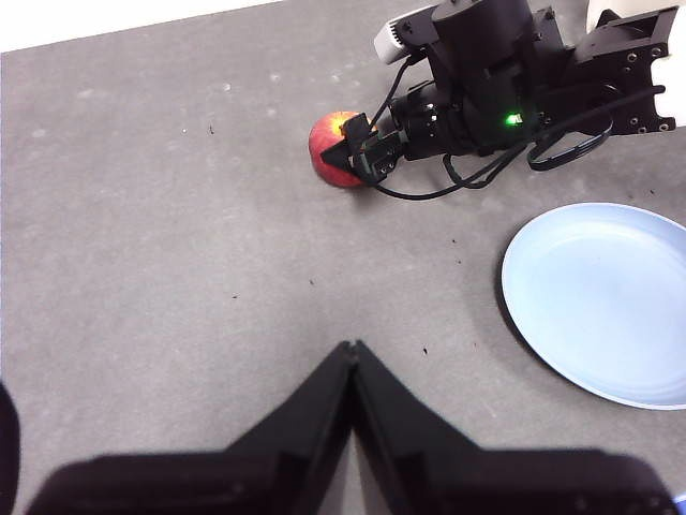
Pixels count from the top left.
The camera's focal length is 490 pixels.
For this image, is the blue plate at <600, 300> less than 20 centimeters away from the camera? No.
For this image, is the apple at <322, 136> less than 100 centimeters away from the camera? Yes.
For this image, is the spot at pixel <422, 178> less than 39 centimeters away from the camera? No.
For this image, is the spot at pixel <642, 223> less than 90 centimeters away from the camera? Yes.
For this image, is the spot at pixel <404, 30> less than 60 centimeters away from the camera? Yes.
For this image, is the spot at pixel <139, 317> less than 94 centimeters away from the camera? Yes.
